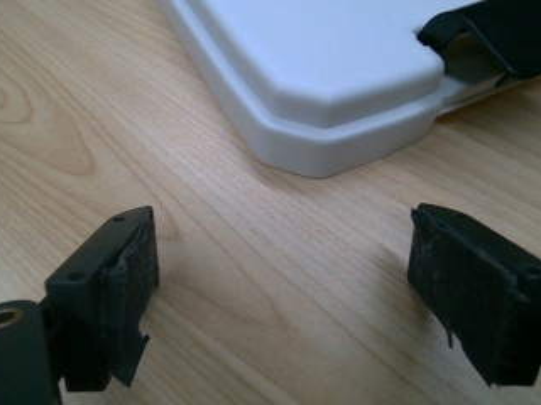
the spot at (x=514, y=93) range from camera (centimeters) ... 14.7
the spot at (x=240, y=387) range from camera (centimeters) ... 9.1
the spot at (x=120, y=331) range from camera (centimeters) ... 6.4
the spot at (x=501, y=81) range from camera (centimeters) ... 12.9
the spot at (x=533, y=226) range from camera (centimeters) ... 11.9
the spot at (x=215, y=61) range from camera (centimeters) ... 12.4
